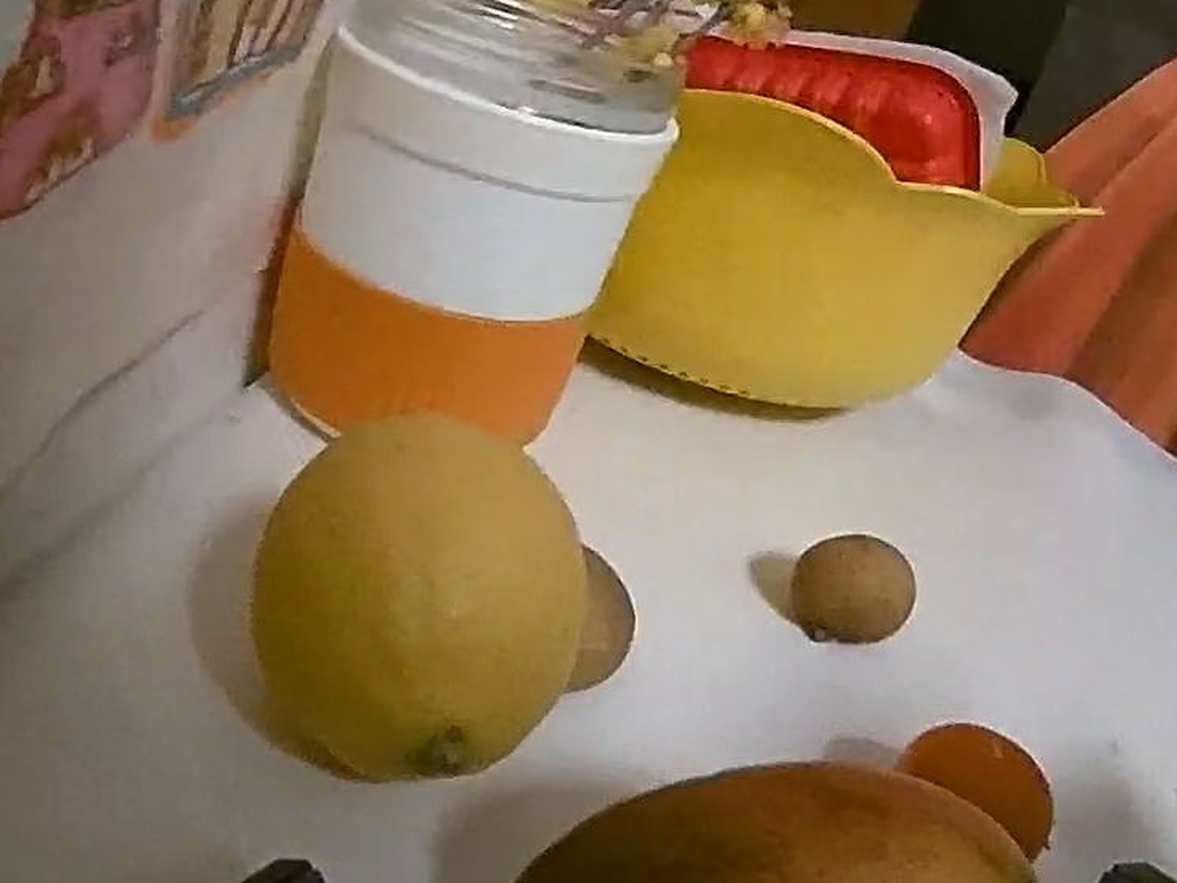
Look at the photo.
Does the lemon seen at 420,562 span less than 0.02 m in width?
(A) Yes
(B) No
Answer:
(B) No
Hey, how would you shift the yellow bowl seen at 783,273 so it ends up where the lemon seen at 420,562 is? Use the camera's left/right, up/down and forward/back.
(A) left by 0.06 m, up by 0.08 m, back by 0.16 m
(B) right by 0.06 m, up by 0.08 m, back by 0.16 m
(C) left by 0.06 m, down by 0.08 m, back by 0.16 m
(D) right by 0.06 m, down by 0.08 m, back by 0.16 m
Answer:
(C) left by 0.06 m, down by 0.08 m, back by 0.16 m
The white-and-orange jar: which way does the yellow bowl seen at 783,273 have to move to get there, right or left?
(A) left
(B) right
Answer:
(A) left
